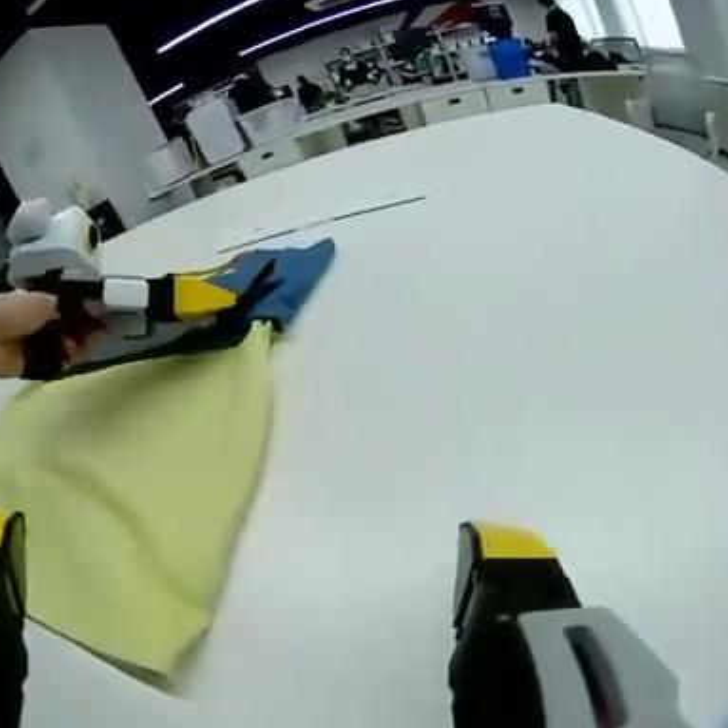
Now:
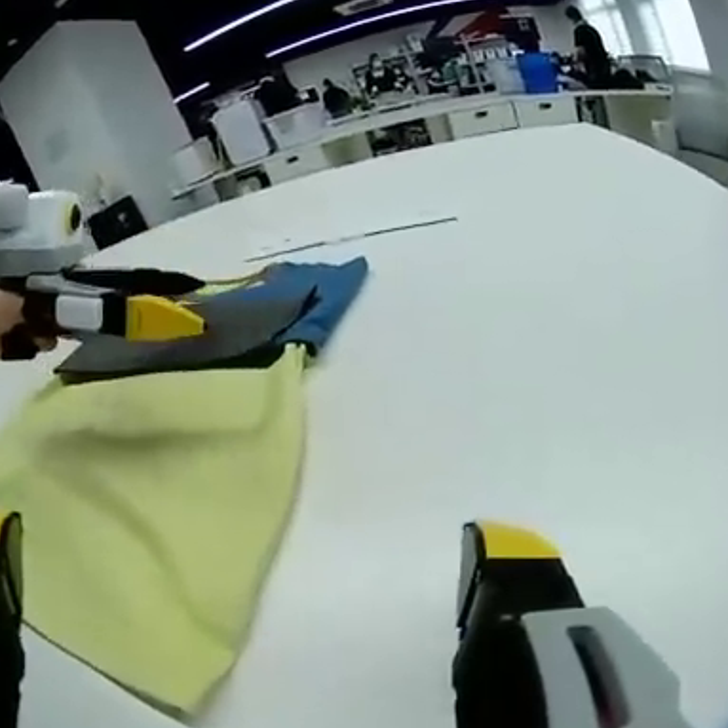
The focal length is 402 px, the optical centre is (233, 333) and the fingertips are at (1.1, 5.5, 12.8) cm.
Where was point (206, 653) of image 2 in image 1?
[182, 617]
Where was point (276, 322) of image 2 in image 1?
[244, 303]
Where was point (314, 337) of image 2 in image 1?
[281, 314]
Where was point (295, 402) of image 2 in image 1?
[262, 378]
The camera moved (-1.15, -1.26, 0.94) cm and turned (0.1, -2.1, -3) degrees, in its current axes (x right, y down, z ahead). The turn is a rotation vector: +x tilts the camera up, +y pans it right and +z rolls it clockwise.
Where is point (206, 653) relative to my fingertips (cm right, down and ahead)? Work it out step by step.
Same point in image 1: (182, 617)
Lens distortion: too large to triangulate
Depth by eye ≈ 12.3 cm
Right of the camera ≈ -1.1 cm
Down from the camera ≈ 12.8 cm
From the fingertips = (right, down, depth) − fingertips = (-1.1, 12.8, 12.3) − (1.1, 5.5, 12.8) = (-2.2, 7.3, -0.5) cm
Between the fingers? no
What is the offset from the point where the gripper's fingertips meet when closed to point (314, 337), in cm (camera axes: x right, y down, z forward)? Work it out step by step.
Same point in image 1: (281, 314)
Lens distortion: too large to triangulate
Depth by eye ≈ 28.2 cm
Right of the camera = (x − centre x) × depth / focal length = (314 − 233) × 28.2 / 402 = 5.7 cm
Down from the camera = (y − centre y) × depth / focal length = (337 − 333) × 28.2 / 402 = 0.3 cm
From the fingertips = (right, down, depth) − fingertips = (5.7, 0.3, 28.2) − (1.1, 5.5, 12.8) = (4.6, -5.2, 15.4) cm
Between the fingers? no
